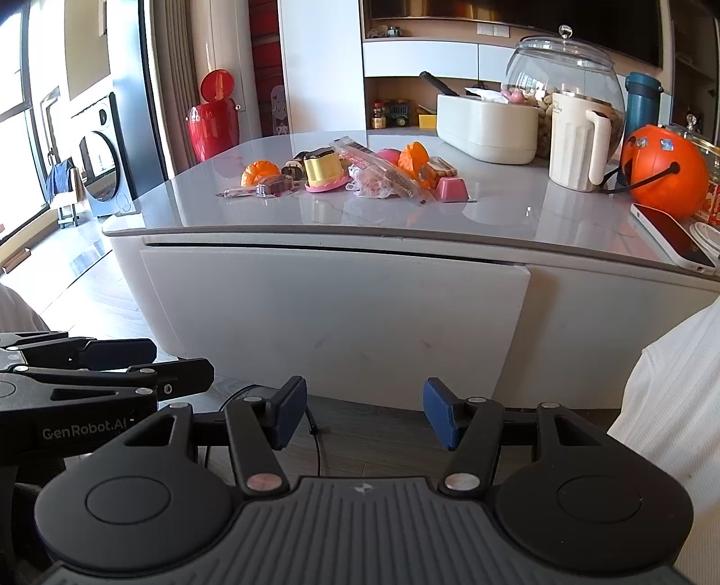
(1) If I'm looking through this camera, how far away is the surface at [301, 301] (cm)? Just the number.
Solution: 34.4
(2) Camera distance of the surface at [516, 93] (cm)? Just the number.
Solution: 44.4
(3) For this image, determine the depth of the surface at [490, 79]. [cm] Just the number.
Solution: 128.6
